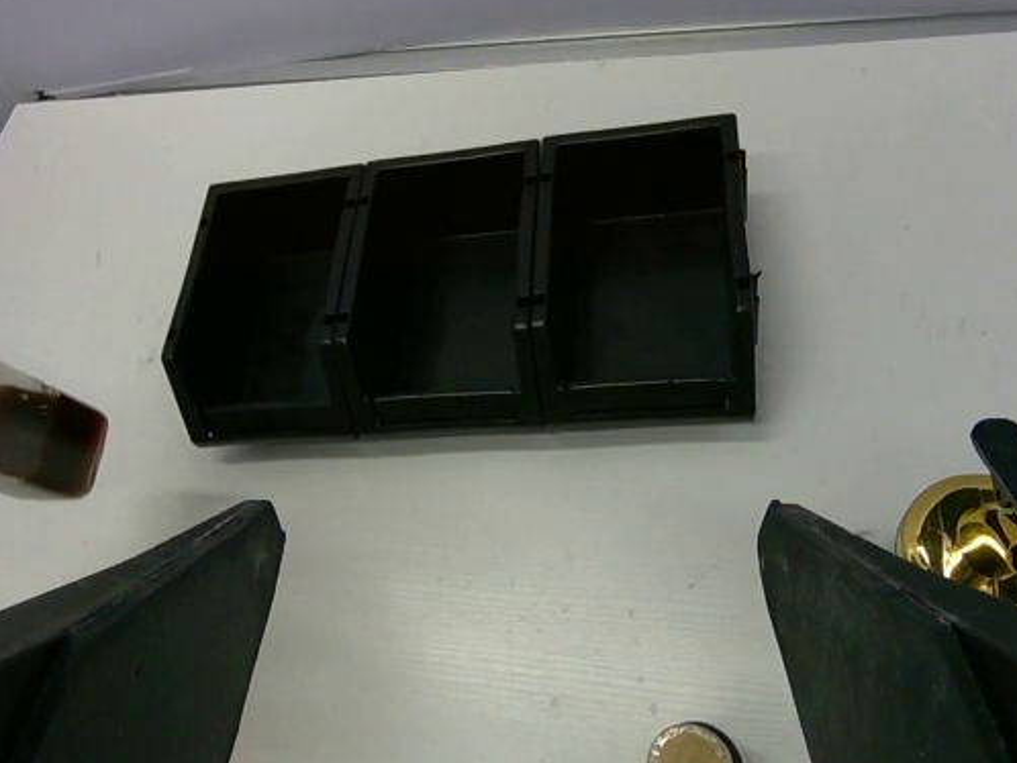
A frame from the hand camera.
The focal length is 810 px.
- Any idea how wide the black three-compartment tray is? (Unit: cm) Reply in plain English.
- About 18.3cm.
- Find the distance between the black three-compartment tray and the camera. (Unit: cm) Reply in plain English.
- About 50.7cm.
